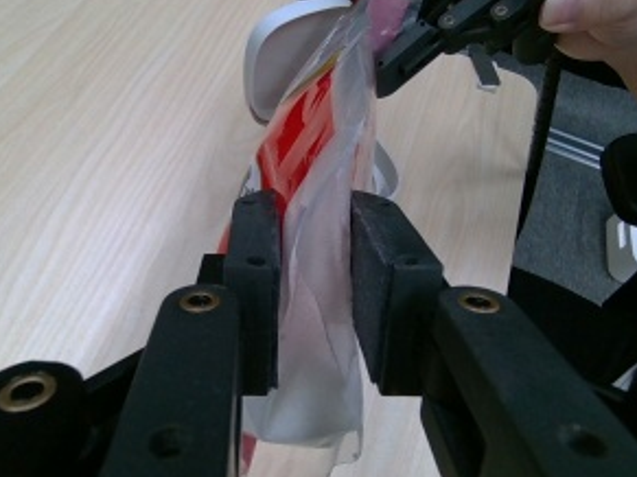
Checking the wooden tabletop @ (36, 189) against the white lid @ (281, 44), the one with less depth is the white lid.
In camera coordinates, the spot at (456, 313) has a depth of 0.075 metres.
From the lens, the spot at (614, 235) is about 1.203 metres away.
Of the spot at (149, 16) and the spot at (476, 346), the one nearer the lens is the spot at (476, 346).
